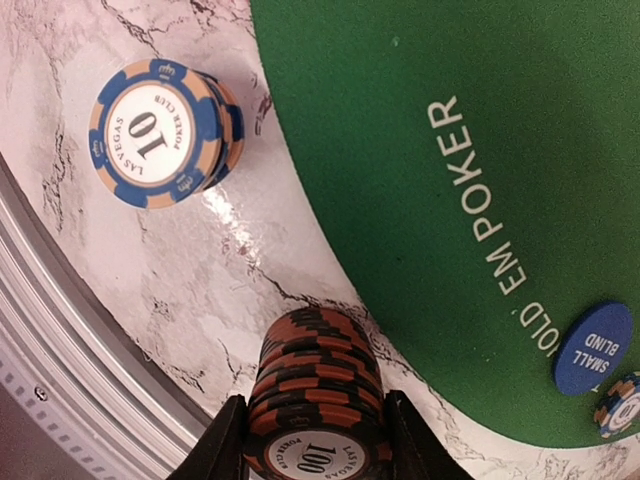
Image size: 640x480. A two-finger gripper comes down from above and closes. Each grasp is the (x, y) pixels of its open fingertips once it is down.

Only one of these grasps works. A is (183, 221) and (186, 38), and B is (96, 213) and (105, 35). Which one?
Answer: A

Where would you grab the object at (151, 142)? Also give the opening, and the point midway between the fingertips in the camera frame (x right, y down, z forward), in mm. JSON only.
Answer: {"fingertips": [[178, 228], [180, 32]], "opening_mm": 61, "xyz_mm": [-41, -32, 95]}

